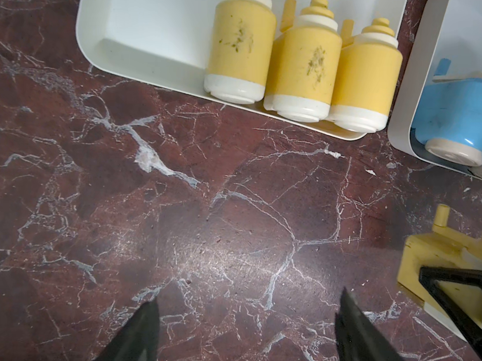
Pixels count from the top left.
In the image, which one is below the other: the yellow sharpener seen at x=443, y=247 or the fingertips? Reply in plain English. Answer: The fingertips appear below the yellow sharpener seen at x=443, y=247 in the image.
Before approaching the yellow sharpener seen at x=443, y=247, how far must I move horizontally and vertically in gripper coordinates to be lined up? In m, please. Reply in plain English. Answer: The sideways and vertical offset from the gripper's axis to the yellow sharpener seen at x=443, y=247 is 0.187 m right and 0.104 m down.
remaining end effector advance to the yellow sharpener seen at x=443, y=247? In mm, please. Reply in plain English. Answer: Only counting the approach direction, the yellow sharpener seen at x=443, y=247 is forward of the fingertip plane by 135 mm.
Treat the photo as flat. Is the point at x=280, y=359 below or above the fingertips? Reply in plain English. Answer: The point at x=280, y=359 appears below the fingertips in the photo.
